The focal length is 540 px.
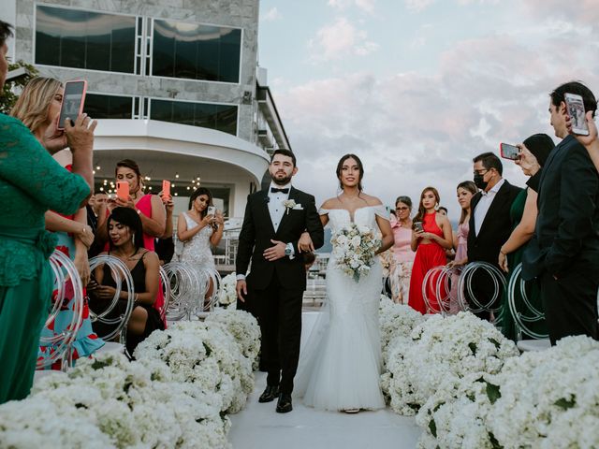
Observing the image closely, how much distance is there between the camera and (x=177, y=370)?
154 inches

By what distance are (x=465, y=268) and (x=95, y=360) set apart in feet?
13.1

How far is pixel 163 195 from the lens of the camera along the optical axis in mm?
6312

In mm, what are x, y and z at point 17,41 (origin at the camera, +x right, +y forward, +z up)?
(-14582, 27875, 9456)

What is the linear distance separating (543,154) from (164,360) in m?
3.70

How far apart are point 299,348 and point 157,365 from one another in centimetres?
257

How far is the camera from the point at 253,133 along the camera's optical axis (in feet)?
104

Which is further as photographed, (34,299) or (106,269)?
(106,269)

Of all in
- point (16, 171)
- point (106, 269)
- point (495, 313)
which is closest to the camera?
point (16, 171)

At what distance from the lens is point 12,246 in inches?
85.3

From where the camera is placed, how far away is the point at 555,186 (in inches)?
133

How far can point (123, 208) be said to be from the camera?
16.8 feet

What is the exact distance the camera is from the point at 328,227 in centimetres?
618

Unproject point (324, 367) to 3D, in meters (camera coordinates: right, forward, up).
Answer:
(0.25, 5.38, -1.42)

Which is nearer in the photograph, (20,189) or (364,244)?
(20,189)

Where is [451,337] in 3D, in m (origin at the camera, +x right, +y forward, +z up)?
(1.20, 4.25, -0.89)

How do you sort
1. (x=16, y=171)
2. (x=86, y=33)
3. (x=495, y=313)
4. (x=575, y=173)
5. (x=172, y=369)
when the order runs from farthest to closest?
(x=86, y=33) → (x=495, y=313) → (x=172, y=369) → (x=575, y=173) → (x=16, y=171)

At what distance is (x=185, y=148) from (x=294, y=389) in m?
21.5

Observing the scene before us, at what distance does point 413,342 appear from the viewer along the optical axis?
5.25 meters

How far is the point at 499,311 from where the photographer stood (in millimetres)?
5996

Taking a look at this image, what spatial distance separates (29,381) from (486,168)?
5.28m

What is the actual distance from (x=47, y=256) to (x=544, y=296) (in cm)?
289

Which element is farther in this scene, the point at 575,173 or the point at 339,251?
the point at 339,251
